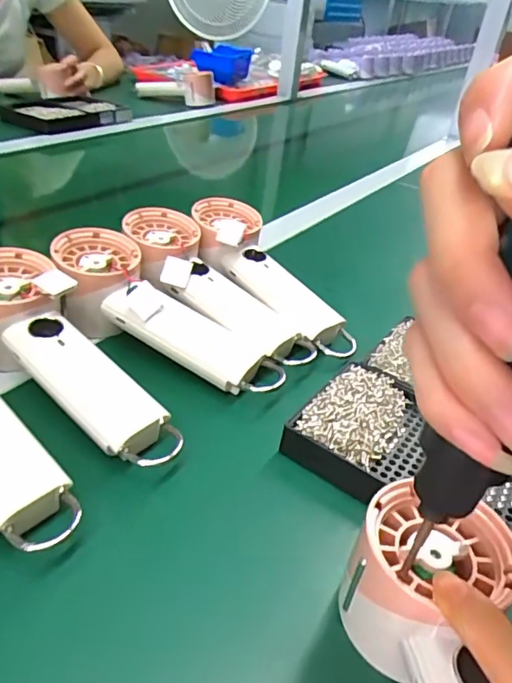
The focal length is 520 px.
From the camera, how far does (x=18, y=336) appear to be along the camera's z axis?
1.063ft

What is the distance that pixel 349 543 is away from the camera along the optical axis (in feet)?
0.924

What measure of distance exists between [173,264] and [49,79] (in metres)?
0.828

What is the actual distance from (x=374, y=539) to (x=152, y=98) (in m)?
1.269

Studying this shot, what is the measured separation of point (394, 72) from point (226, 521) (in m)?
2.039

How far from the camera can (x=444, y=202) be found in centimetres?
13.4

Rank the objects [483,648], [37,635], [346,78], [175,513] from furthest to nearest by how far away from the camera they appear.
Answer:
[346,78] > [175,513] > [37,635] > [483,648]

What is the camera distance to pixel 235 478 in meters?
0.304

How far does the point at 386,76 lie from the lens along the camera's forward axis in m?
1.867

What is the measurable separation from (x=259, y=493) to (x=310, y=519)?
0.032 m

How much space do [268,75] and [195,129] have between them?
43.6cm

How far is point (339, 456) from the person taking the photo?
0.962ft

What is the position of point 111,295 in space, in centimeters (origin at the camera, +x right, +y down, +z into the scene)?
(-10.4, -3.3, 37.2)

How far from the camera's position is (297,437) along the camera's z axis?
0.999 ft

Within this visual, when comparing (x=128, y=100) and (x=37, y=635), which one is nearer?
(x=37, y=635)

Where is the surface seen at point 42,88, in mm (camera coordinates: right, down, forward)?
(-420, -499, 1025)

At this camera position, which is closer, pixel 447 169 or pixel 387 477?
pixel 447 169

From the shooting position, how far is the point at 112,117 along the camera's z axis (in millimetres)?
929

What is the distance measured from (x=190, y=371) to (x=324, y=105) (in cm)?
135.3

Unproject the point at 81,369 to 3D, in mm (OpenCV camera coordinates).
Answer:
(-107, 17, 318)

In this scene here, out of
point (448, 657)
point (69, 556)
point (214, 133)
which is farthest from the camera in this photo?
point (214, 133)

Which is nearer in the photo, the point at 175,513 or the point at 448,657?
the point at 448,657

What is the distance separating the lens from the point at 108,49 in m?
1.243
